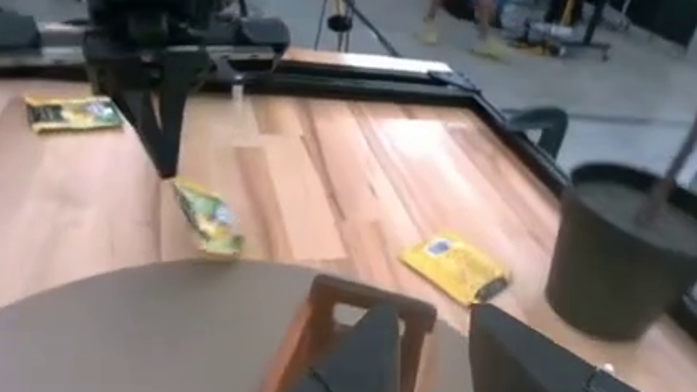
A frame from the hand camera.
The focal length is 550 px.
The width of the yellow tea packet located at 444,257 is 7 centimeters.
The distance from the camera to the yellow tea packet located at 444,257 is 44 centimeters.
